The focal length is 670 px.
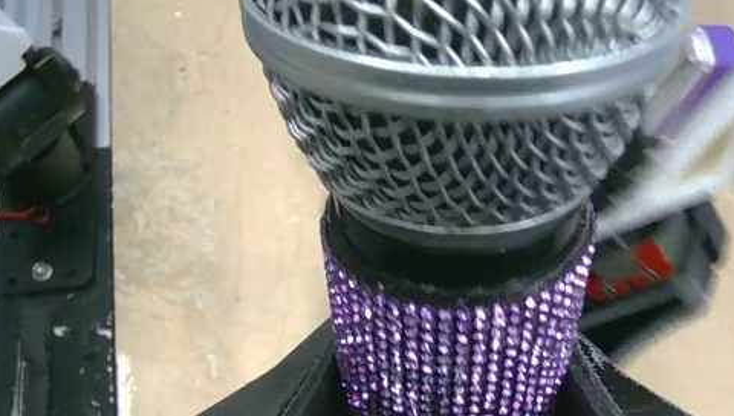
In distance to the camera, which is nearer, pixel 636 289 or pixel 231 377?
pixel 636 289

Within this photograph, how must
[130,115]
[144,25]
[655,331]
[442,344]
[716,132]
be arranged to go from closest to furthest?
[442,344] < [716,132] < [655,331] < [130,115] < [144,25]

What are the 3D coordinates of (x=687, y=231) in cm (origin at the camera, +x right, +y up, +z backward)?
(7.4, -0.5, -14.5)

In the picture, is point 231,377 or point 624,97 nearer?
point 624,97

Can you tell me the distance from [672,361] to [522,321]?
50.3 centimetres

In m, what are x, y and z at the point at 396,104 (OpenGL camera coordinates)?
(0.003, 0.010, -0.063)

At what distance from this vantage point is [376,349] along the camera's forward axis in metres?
0.093

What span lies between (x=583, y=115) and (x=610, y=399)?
0.154ft

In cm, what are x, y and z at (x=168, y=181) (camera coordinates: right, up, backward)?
(-16.5, 2.2, -59.5)

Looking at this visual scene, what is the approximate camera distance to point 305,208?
1.917 ft

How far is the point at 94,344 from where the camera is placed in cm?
51.7

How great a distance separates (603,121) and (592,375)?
5.0 cm

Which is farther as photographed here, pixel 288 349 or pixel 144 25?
pixel 144 25

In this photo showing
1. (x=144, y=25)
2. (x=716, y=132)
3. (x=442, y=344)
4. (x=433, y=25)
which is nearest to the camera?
(x=433, y=25)

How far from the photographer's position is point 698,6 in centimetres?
74.2

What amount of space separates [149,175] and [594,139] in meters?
0.569

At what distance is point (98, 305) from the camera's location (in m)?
0.533

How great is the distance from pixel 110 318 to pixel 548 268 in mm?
502

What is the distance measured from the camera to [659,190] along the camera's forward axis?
129 mm

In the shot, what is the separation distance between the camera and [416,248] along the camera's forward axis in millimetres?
80

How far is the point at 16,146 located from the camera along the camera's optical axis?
46.9 cm

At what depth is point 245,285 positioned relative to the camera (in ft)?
1.792

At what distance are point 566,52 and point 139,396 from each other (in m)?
0.499
